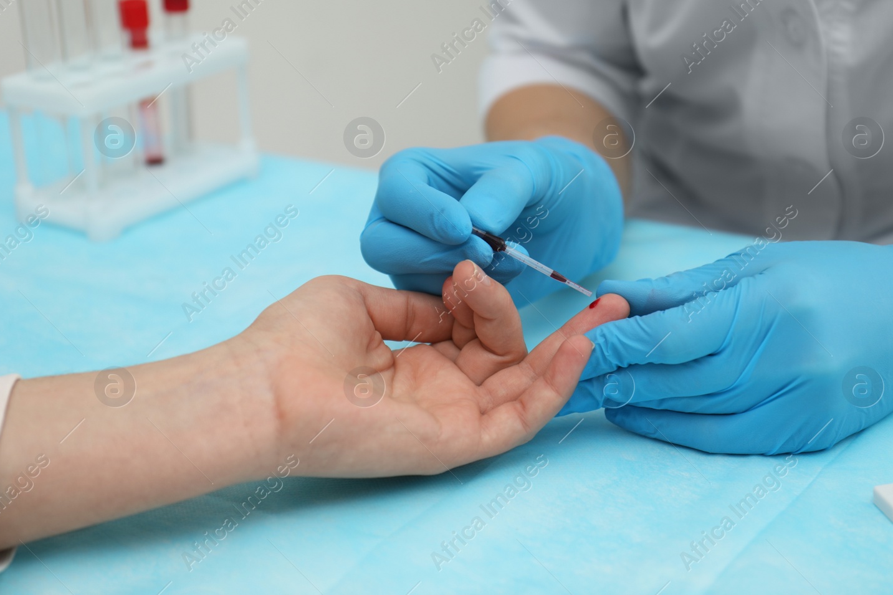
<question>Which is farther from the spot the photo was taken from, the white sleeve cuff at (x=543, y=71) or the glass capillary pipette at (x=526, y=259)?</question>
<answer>The white sleeve cuff</answer>
